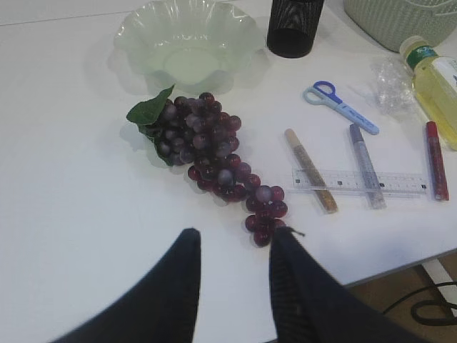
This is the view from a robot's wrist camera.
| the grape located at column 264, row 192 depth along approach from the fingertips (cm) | 23.5 |
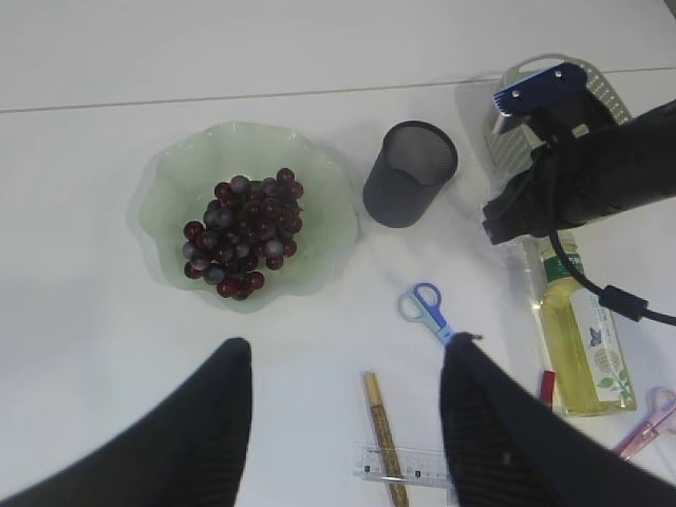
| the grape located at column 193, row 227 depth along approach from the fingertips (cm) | 35.6 |
